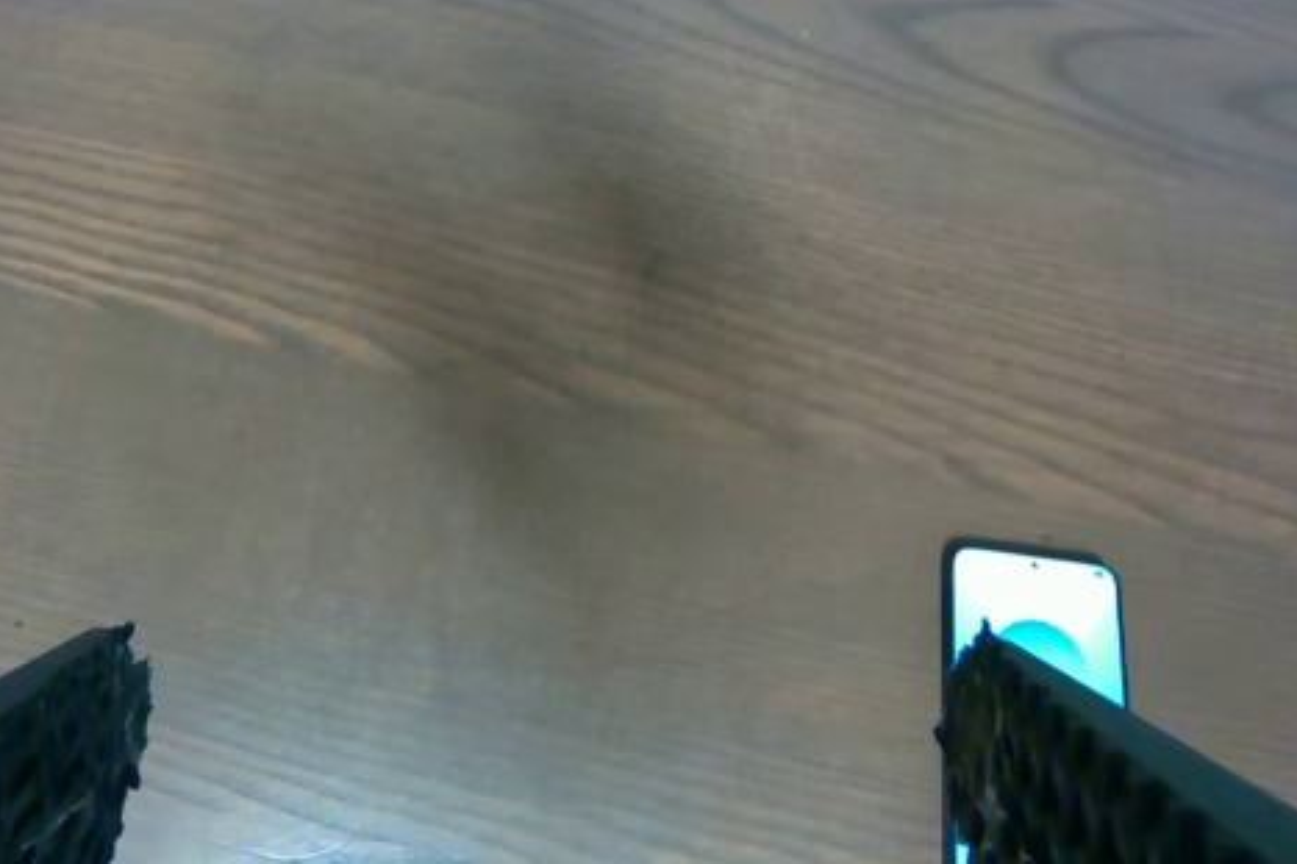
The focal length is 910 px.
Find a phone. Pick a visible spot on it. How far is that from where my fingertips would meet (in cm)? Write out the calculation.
Where the fingertips would meet: pixel (544, 684), depth ≈ 9.5 cm
Phone: pixel (1042, 590), depth ≈ 38.0 cm
Ahead = object depth - fingertip depth = 38.0 - 9.5 = 28.5 cm
Right of the fingertips ≈ 20.8 cm
Down from the fingertips ≈ 6.2 cm
Total distance = √(ahead² + right² + down²) = √(28.5² + 20.8² + 6.2²) = 35.8 cm
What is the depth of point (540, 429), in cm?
38.9
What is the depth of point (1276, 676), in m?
0.384
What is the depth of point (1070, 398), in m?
0.417
